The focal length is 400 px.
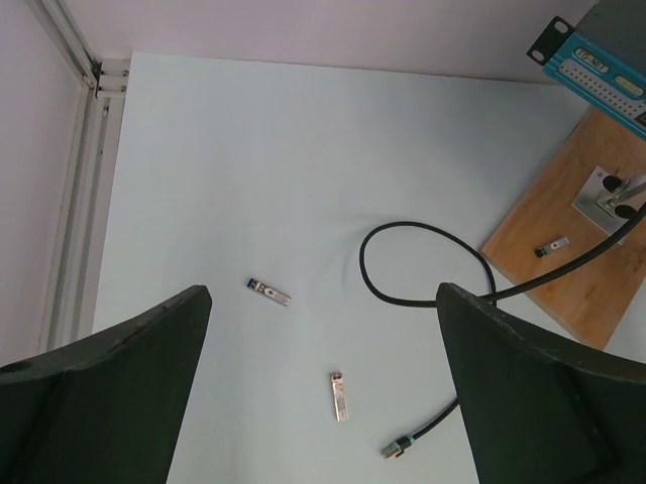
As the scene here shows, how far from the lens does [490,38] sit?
60.5cm

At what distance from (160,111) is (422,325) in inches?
19.23

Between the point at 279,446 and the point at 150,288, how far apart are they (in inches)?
10.01

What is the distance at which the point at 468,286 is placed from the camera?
571 millimetres

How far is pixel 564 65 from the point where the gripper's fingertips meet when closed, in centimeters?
34.5

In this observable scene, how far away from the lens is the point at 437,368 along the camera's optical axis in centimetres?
53.2

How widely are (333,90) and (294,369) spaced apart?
0.434 m

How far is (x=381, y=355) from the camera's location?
20.69 inches

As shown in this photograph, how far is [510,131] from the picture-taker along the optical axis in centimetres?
66.5

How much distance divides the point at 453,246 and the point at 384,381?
0.726 ft

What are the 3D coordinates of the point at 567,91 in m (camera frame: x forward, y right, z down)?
(0.710, 0.439, -0.280)

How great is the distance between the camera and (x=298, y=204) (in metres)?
0.567

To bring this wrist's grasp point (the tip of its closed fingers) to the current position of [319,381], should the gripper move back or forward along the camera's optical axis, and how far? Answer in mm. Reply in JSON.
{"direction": "forward", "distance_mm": 355}

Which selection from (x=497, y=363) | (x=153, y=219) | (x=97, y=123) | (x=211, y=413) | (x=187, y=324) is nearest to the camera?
(x=497, y=363)

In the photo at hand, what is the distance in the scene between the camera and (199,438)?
46.7 cm

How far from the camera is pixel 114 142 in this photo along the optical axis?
56.4cm

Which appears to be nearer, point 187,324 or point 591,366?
point 591,366

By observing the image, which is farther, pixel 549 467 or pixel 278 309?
pixel 278 309

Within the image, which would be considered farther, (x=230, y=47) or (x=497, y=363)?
(x=230, y=47)

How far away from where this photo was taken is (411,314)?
1.795ft

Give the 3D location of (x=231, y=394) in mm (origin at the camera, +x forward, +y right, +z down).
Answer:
(485, -117, 185)

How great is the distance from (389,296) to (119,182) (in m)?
0.404

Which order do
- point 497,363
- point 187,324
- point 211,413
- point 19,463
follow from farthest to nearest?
point 211,413
point 187,324
point 497,363
point 19,463

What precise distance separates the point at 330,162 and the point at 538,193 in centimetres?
33.6

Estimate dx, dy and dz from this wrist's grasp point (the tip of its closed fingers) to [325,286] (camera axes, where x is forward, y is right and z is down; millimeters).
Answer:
(390, 0, 39)

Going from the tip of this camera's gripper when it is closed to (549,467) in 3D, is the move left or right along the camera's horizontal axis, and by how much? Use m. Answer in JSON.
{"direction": "right", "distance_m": 0.046}

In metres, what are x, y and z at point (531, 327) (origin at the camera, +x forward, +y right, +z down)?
(0.099, 0.052, 0.021)
